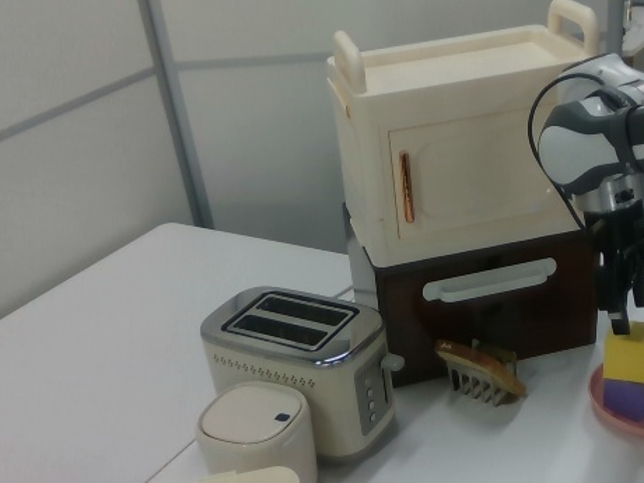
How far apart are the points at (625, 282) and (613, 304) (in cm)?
4.0
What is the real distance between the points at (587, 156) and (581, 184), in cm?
4.4
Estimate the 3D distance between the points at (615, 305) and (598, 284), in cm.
3.4
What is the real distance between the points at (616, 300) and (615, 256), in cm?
5.8
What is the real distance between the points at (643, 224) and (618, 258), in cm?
5.4
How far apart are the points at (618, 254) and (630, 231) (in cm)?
3.3
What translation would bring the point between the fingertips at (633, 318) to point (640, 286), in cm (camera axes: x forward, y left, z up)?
2.2, -1.6, 4.5
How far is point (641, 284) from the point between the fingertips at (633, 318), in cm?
5.4
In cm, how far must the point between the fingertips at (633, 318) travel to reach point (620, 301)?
7.3
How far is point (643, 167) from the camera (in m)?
0.858
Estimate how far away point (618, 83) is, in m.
0.983
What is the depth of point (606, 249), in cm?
109.5
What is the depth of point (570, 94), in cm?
102.9
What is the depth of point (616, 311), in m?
1.104
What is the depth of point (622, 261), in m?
1.101
